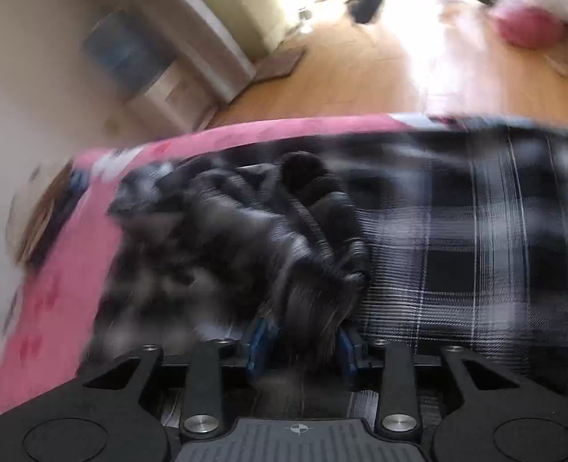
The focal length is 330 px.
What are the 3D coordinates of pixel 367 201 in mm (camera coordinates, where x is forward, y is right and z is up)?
(224, 57, 21)

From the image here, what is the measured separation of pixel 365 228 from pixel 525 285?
0.108 meters

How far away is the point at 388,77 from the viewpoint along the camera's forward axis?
1.083m

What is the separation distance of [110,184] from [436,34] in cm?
131.7

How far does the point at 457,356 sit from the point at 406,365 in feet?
0.054

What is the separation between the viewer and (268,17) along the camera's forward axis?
1.508m

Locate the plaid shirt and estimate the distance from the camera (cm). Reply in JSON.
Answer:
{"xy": [478, 232], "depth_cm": 17.4}

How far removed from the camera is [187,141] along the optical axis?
0.432m

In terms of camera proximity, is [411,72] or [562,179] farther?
[411,72]

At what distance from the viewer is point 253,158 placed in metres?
0.297

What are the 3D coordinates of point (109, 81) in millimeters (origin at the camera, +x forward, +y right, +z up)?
(1301, -822, 703)

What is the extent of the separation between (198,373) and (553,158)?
0.227m

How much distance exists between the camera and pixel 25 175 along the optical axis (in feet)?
3.559

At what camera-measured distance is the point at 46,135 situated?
3.700ft

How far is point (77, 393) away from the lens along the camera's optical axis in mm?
62

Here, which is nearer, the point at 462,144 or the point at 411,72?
the point at 462,144

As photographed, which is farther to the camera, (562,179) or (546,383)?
(562,179)

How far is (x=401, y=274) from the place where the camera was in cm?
18.8
